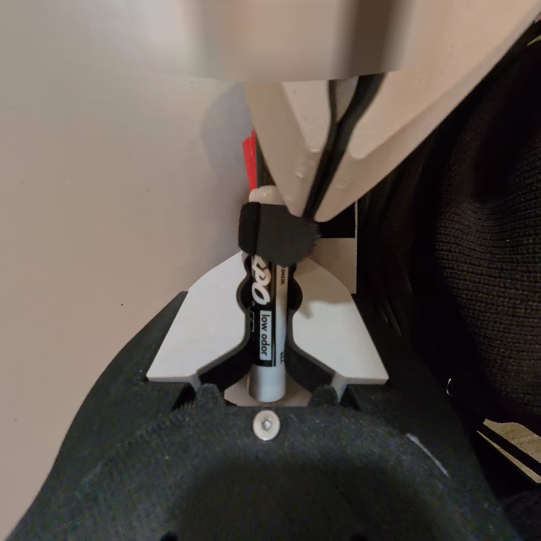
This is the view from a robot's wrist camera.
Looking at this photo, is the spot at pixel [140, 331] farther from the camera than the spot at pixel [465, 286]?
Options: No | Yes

No

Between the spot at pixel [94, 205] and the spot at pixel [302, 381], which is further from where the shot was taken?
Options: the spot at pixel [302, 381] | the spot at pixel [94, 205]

the spot at pixel [94, 205]

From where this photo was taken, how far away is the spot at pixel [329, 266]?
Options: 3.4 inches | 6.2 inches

6.2 inches

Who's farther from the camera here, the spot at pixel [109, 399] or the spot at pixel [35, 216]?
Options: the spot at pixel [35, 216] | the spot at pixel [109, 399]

the spot at pixel [35, 216]

